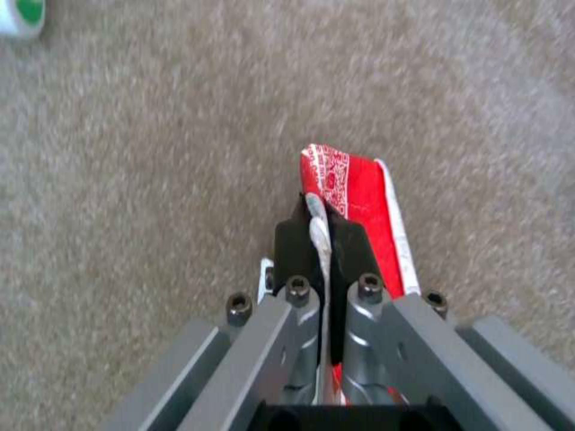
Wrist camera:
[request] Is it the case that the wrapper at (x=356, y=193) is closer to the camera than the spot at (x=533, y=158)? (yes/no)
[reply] Yes.
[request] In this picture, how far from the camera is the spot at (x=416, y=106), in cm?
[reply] 18.1 centimetres.
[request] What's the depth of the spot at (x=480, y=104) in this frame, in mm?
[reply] 187 millimetres.
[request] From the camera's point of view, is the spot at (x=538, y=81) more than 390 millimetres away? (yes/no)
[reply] No.
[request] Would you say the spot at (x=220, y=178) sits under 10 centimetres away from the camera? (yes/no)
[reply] No.
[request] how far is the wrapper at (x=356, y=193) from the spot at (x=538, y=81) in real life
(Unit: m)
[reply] 0.150 metres.
